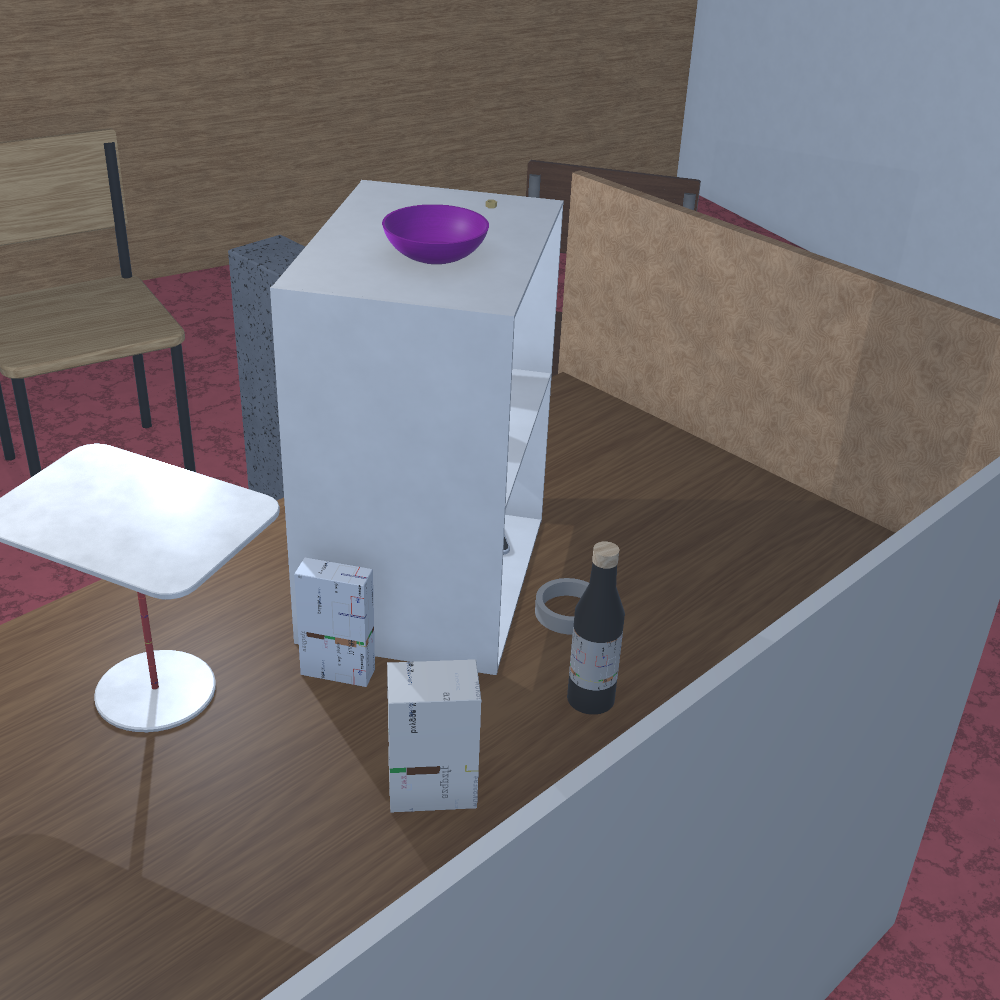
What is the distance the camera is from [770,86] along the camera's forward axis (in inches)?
191.15

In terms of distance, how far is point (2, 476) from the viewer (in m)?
3.365

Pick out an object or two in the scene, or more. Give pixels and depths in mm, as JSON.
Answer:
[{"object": "box", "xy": [433, 735], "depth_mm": 1358}, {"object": "bowl", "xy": [435, 230], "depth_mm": 1499}]

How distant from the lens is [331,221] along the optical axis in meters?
1.545

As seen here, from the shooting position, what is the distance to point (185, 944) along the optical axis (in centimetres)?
126.3

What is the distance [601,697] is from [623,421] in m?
0.737

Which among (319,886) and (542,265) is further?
(542,265)

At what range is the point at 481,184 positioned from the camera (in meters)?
4.979

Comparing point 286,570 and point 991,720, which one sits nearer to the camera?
point 286,570

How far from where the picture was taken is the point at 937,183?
4.293m

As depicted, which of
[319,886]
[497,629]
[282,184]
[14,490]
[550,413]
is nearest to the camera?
[319,886]

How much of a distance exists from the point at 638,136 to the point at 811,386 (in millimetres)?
3595

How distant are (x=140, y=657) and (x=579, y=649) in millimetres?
561

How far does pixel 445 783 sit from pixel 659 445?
883mm

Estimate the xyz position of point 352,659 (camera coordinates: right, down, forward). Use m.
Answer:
(-0.183, 0.198, 1.567)

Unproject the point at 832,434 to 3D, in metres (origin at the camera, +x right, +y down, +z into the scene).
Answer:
(0.511, -0.101, 1.938)

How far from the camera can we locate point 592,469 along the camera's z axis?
204.1 centimetres

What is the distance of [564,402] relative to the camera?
2223mm
